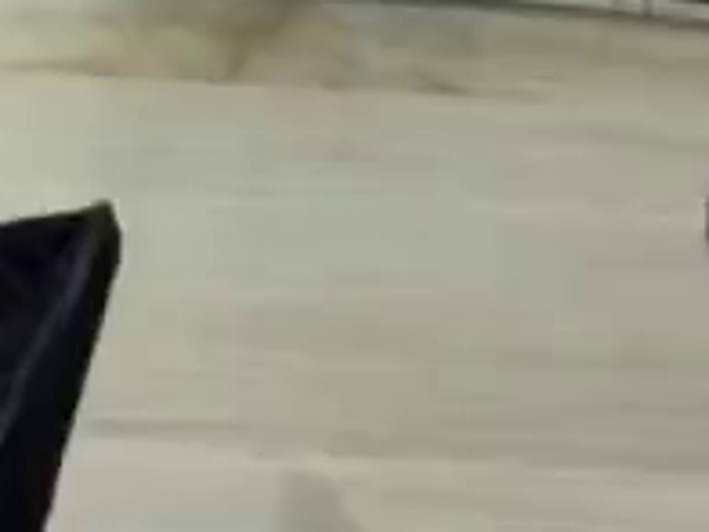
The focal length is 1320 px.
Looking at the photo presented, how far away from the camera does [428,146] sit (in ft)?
1.571

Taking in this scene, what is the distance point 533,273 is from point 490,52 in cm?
9.4

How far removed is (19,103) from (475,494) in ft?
0.723

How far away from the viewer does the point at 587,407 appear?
1.417 feet

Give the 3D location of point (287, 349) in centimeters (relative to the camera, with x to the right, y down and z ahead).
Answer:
(-2.2, 2.7, 44.5)

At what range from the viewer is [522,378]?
0.437 metres

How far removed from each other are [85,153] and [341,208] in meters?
0.096

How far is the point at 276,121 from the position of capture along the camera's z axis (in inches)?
19.13

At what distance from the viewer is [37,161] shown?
481mm

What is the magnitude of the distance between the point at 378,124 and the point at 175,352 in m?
0.111

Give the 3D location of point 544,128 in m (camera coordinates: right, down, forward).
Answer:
(0.069, -0.051, 0.480)

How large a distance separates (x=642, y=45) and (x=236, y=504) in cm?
22.6

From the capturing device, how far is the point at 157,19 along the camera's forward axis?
509mm

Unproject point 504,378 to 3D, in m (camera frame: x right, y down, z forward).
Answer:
(0.049, 0.036, 0.437)

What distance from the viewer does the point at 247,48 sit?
50.1 centimetres

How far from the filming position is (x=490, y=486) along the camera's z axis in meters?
0.422

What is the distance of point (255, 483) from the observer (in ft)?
1.396
